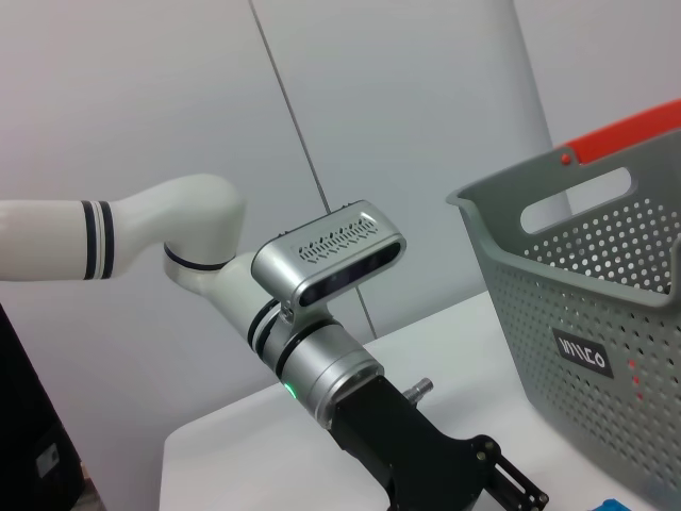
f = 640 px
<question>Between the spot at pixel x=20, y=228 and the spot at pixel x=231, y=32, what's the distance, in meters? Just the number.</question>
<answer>0.367</answer>
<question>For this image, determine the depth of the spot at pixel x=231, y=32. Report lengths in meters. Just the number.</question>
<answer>0.713</answer>
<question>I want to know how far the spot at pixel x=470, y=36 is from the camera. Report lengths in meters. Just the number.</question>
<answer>0.778</answer>
